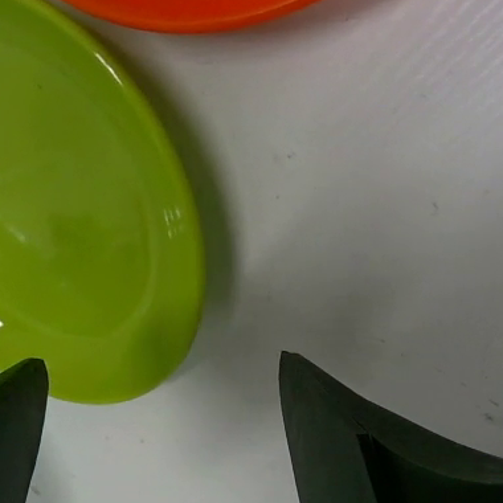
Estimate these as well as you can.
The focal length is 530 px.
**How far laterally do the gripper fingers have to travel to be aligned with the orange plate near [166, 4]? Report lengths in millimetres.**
Right by 2 millimetres

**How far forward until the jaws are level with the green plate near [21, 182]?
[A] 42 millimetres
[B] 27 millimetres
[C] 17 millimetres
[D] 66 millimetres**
[D] 66 millimetres

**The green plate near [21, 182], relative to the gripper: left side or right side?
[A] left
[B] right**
[A] left

